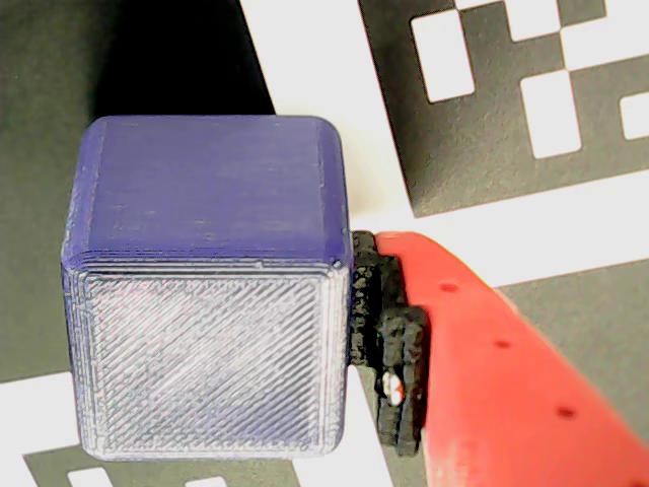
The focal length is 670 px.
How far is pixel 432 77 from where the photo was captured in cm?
6.5

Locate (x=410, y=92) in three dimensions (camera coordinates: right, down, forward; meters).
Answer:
(0.006, -0.015, 0.066)

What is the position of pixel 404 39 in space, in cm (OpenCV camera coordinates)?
(0.5, -1.9, 6.4)

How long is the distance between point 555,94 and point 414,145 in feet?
0.050

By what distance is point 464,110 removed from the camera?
67 millimetres

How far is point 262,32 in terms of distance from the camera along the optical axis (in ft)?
0.207

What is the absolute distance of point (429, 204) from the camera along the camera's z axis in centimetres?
7.1

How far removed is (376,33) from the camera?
0.063 m

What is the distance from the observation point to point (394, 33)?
6.3 centimetres

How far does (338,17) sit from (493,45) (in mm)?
15

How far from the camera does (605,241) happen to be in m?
0.073

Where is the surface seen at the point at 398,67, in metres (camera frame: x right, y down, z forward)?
(0.005, -0.017, 0.065)

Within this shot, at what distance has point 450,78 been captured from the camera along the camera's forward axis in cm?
6.5

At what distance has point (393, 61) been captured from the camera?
6.5 cm
